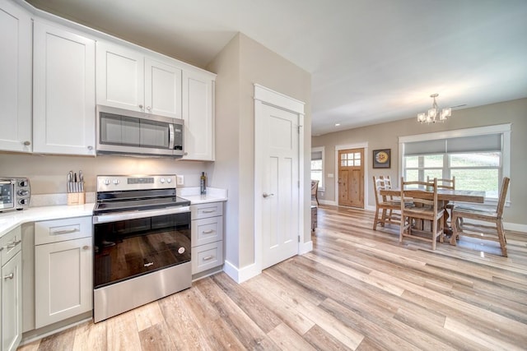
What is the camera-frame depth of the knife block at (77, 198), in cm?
179.1
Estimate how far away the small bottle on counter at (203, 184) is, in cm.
256.2
